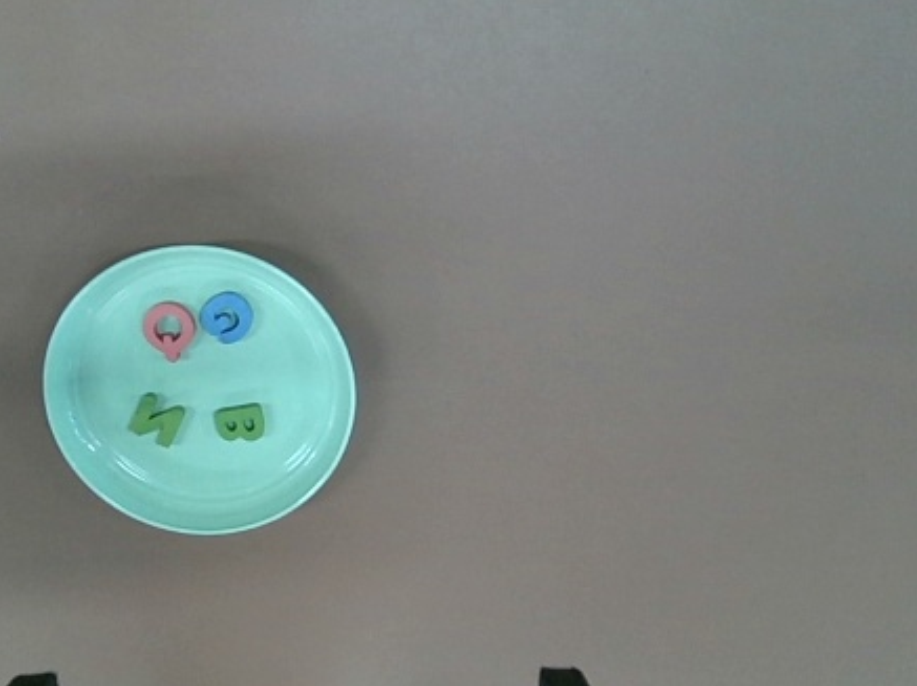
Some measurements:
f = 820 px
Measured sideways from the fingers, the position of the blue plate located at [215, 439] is 3 inches left.
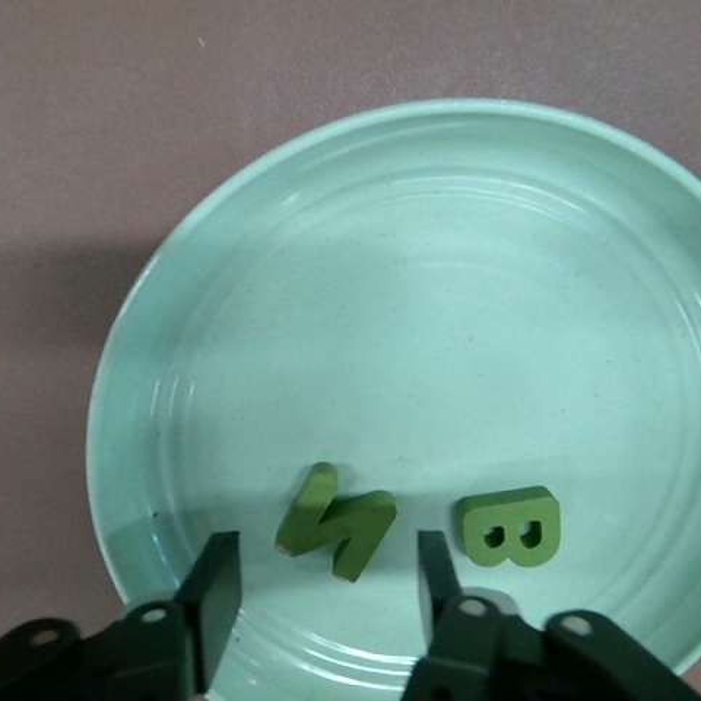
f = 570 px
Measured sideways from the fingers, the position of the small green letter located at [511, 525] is 2 inches right.
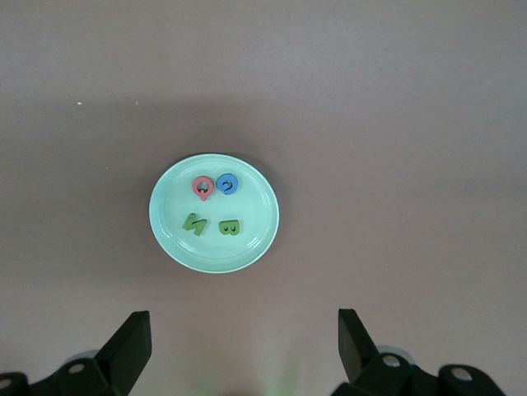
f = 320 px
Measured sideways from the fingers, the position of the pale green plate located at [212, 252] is 3 inches left.
